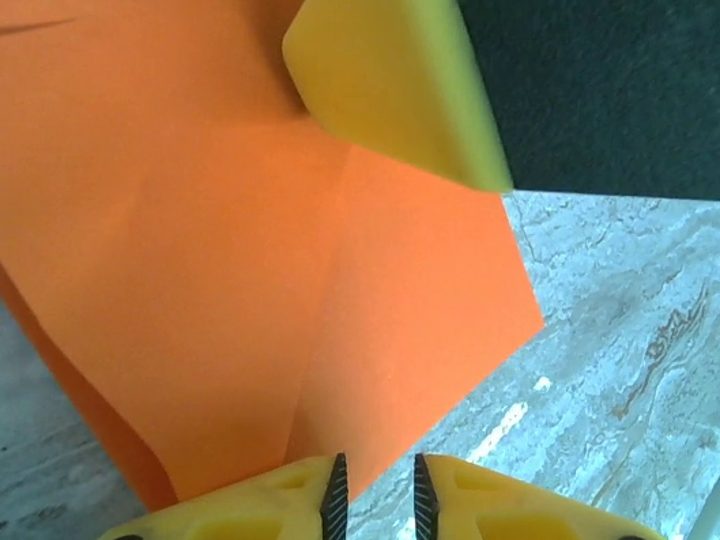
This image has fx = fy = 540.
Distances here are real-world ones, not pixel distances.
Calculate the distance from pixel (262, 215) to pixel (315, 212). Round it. approximately 0.01 metres
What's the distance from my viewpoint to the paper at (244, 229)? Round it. approximately 0.09 metres
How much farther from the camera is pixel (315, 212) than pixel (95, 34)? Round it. approximately 0.02 metres
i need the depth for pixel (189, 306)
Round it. approximately 0.08 metres
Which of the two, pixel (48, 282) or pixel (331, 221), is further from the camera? pixel (331, 221)
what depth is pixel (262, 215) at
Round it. approximately 0.09 metres
